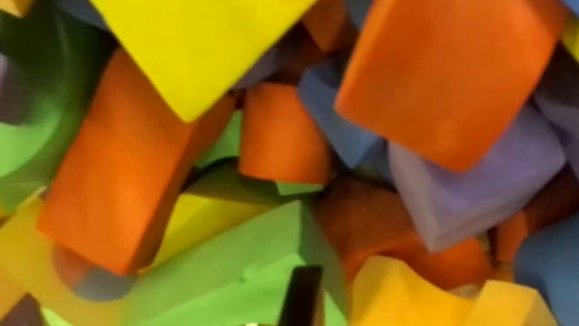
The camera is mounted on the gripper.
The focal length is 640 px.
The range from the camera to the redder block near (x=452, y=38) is 5 inches.
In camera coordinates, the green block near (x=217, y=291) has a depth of 9 inches.
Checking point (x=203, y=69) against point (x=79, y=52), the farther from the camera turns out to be point (x=79, y=52).
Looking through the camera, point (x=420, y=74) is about 6 inches away.
